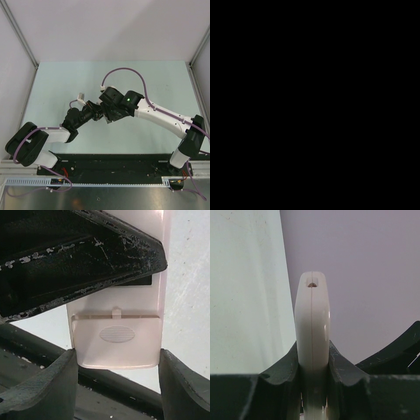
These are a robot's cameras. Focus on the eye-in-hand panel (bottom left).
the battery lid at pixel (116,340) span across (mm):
48
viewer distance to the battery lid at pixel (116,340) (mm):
138
